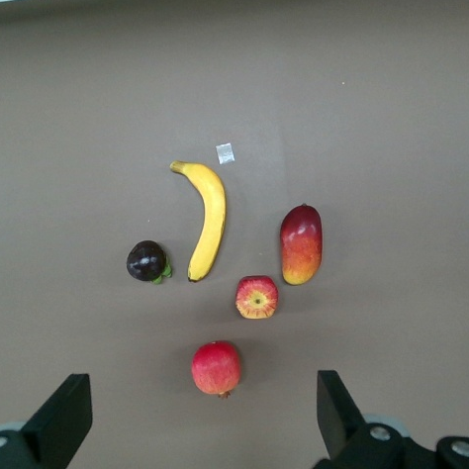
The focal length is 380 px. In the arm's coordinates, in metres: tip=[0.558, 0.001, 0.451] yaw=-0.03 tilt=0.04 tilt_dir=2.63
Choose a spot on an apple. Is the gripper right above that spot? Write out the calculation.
Apple: pixel (257, 291)
Where the gripper would land: (234, 254)
Gap right in the picture: about 0.034 m
Gap up in the picture: about -0.048 m
Picture right, in the arm's axes = (cos(yaw), sin(yaw)) = (cos(-0.03), sin(-0.03)) = (1.000, -0.030)
Picture up, in the arm's axes = (-sin(yaw), cos(yaw)) = (0.030, 1.000)
Move = gap right * picture right + gap up * picture up = 0.034 * (1.000, -0.030) + (-0.048) * (0.030, 1.000) = (0.033, -0.049) m
New position = tip + move = (0.558, 0.001) + (0.033, -0.049) = (0.591, -0.048) m
Length of the move = sqrt(0.033^2 + (-0.049)^2) = 0.059 m
Lined up (within 0.02 m)? 0.059 >= 0.02, so no
